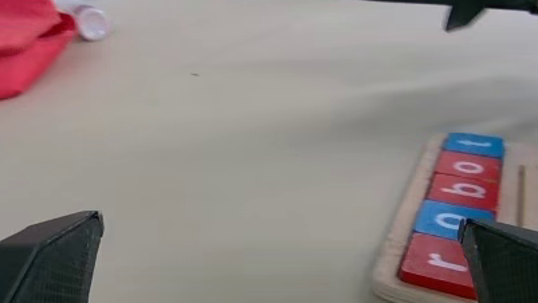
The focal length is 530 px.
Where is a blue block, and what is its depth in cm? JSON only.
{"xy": [460, 142], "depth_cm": 30.6}
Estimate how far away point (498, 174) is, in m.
0.272
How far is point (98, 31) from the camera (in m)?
0.563
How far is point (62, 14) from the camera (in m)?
0.490
